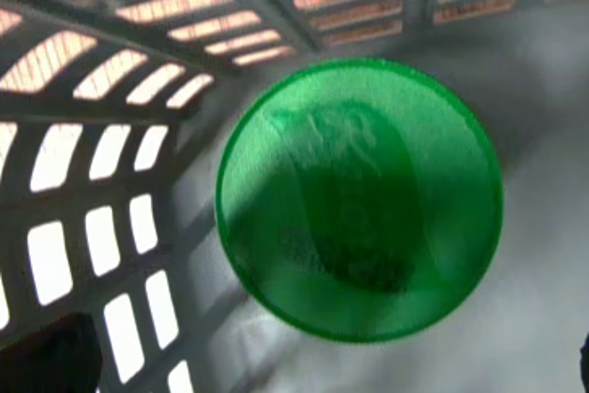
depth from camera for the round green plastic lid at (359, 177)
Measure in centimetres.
I'd estimate 12.1 cm.
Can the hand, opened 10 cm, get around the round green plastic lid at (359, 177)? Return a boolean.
true
